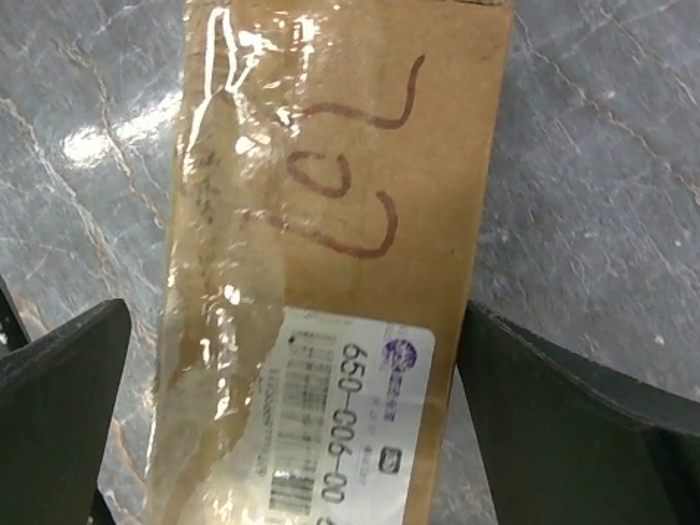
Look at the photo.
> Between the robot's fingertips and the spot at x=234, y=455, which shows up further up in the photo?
The robot's fingertips
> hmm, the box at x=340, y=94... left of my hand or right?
right
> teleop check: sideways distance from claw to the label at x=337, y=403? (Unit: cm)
right by 1.1
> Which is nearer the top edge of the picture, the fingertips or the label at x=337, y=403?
The fingertips
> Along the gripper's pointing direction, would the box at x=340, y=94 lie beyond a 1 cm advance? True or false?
True
